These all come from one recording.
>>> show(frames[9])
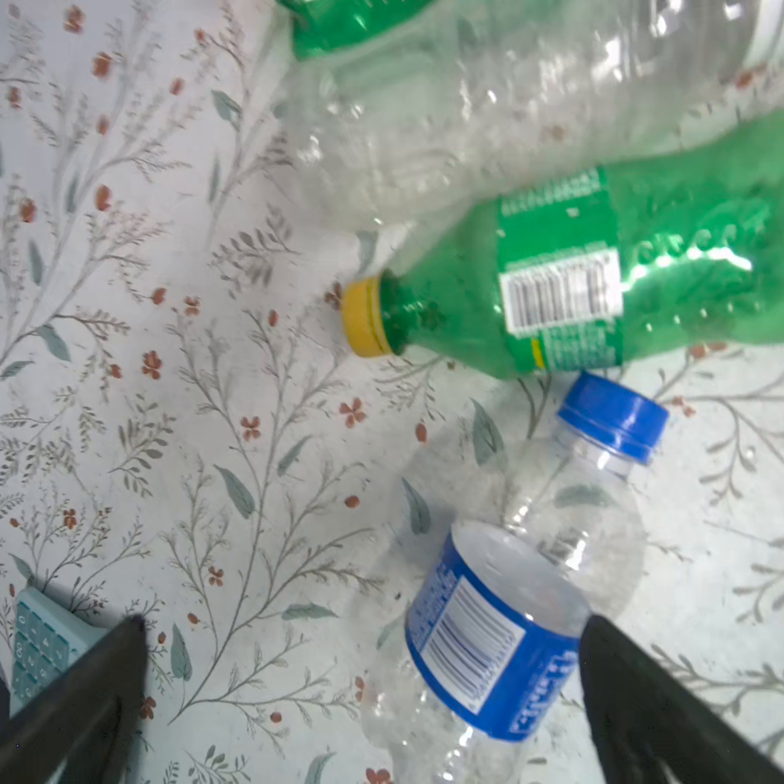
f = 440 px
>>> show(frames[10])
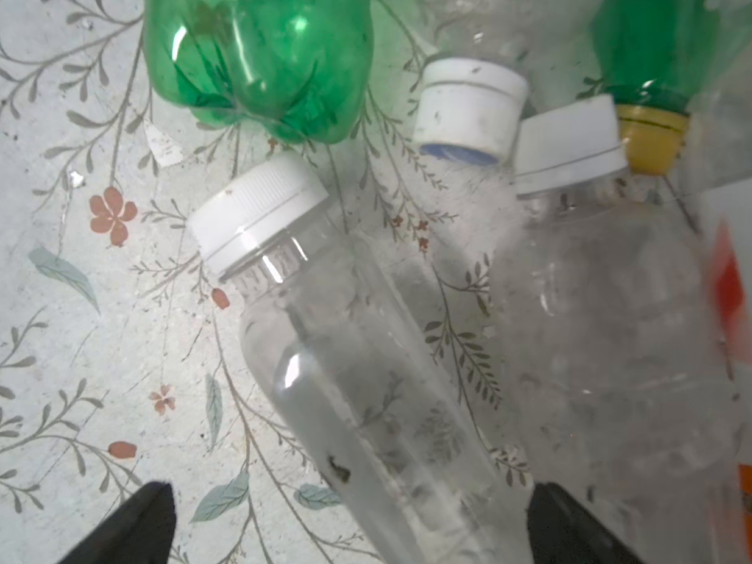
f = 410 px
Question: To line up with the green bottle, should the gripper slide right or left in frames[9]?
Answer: Right.

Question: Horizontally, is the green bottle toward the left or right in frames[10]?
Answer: Right.

